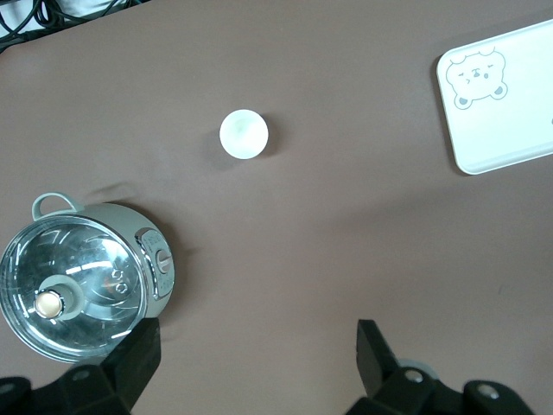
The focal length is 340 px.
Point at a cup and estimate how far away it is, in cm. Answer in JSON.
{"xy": [244, 133], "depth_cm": 56.8}
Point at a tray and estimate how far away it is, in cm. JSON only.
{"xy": [501, 98], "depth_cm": 58.5}
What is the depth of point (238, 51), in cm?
59.2
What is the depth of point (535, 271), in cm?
62.6
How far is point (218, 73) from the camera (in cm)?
59.9
